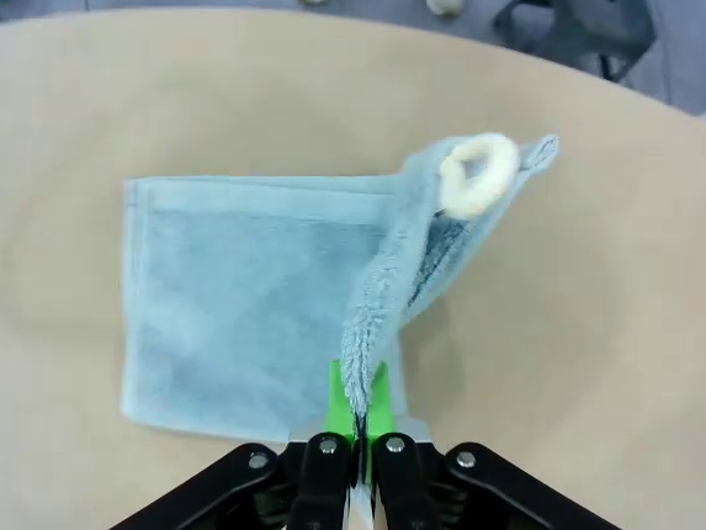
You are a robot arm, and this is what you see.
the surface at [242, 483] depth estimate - 0.095 metres
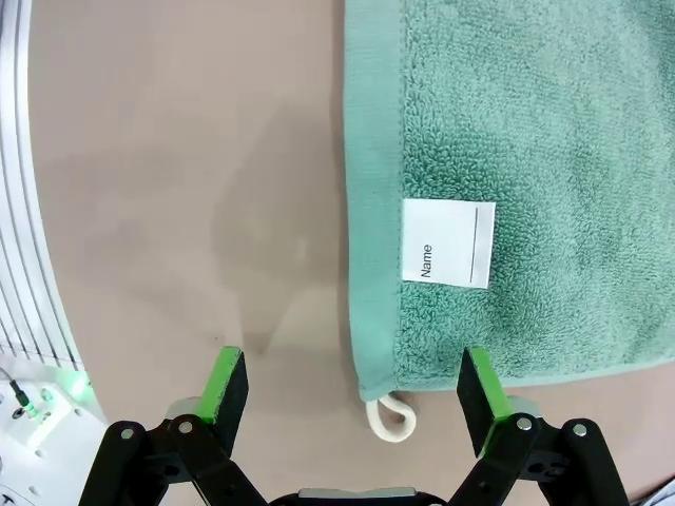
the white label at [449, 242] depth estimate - 0.132 metres
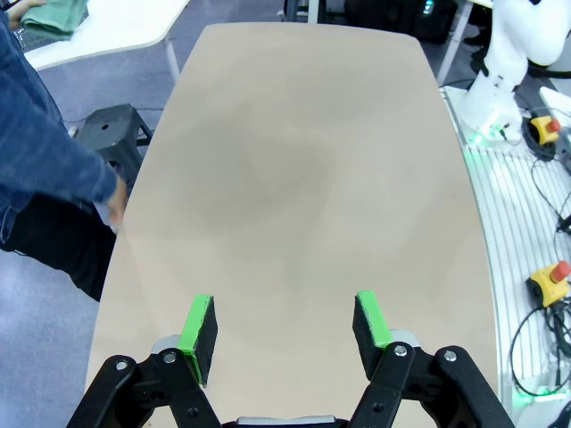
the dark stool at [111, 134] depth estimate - 1.224 metres
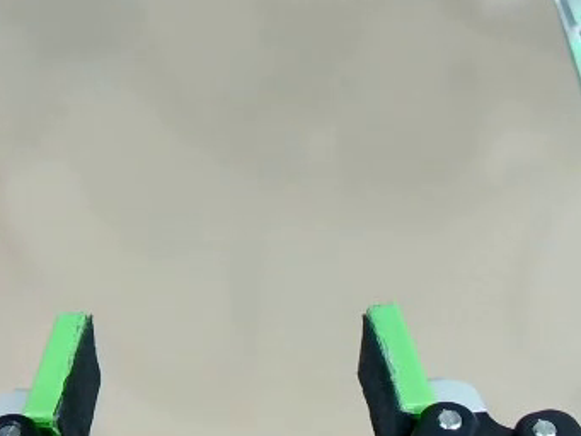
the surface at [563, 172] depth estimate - 0.511 metres
